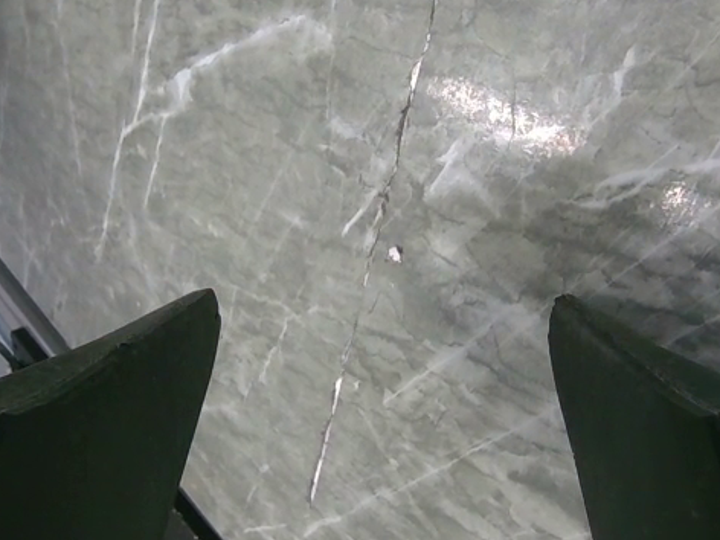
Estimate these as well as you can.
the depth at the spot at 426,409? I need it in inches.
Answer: 8.0 inches
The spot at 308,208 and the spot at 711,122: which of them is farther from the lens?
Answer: the spot at 308,208
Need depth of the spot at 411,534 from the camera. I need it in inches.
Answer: 9.2 inches
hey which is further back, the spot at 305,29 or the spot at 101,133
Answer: the spot at 101,133
